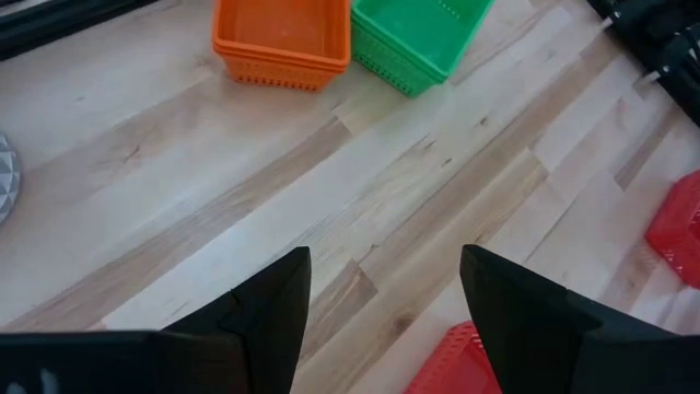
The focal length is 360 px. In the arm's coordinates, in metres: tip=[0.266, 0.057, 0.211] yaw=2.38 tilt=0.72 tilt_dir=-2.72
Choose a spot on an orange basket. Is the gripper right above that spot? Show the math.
Orange basket: at (280, 39)
Spot straight below the gripper: (288, 295)
Gap right in the picture ≈ -0.024 m
Gap up in the picture ≈ 0.252 m
Picture right, in the arm's axes = (cos(yaw), sin(yaw)) = (cos(2.38), sin(2.38)) = (-0.724, 0.690)
Picture up, in the arm's axes = (-sin(yaw), cos(yaw)) = (-0.690, -0.724)
Move = gap right · picture right + gap up · picture up = -0.024 · (-0.724, 0.690) + 0.252 · (-0.690, -0.724) = (-0.157, -0.199) m
Goal = tip + move = (0.266, 0.057) + (-0.157, -0.199) = (0.109, -0.142) m
Length of the move = √((-0.157)² + (-0.199)²) = 0.253 m
Lined up (within 0.02 m)? 0.253 ≥ 0.02, so no
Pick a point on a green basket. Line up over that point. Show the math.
Green basket: at (413, 34)
Spot straight below the gripper: (288, 295)
Gap right in the picture ≈ 0.132 m
Gap up in the picture ≈ 0.305 m
Picture right, in the arm's axes = (cos(yaw), sin(yaw)) = (cos(2.38), sin(2.38)) = (-0.724, 0.690)
Picture up, in the arm's axes = (-sin(yaw), cos(yaw)) = (-0.690, -0.724)
Move = gap right · picture right + gap up · picture up = 0.132 · (-0.724, 0.690) + 0.305 · (-0.690, -0.724) = (-0.306, -0.130) m
Goal = tip + move = (0.266, 0.057) + (-0.306, -0.130) = (-0.040, -0.073) m
Length of the move = √((-0.306)² + (-0.130)²) = 0.332 m
Already lined up (within 0.02 m)? 0.332 ≥ 0.02, so no
